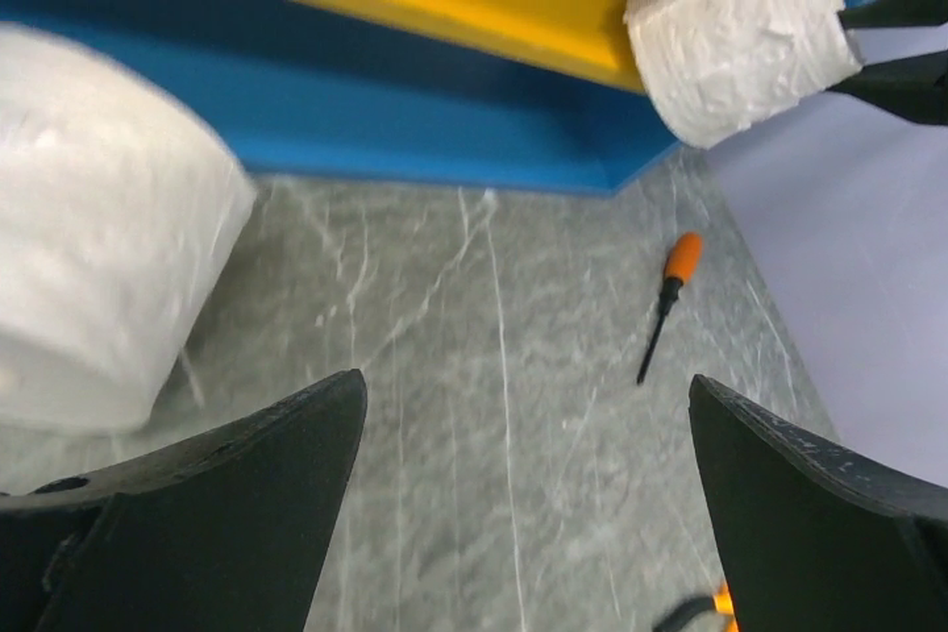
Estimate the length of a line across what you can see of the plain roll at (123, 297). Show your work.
Real size ≈ 13.3 cm
Endpoints: (123, 69), (123, 429)
Size in pixels = 429 - 69 = 360 px
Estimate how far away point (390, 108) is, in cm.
39.9
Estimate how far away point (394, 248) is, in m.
0.37
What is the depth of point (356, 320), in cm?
33.8
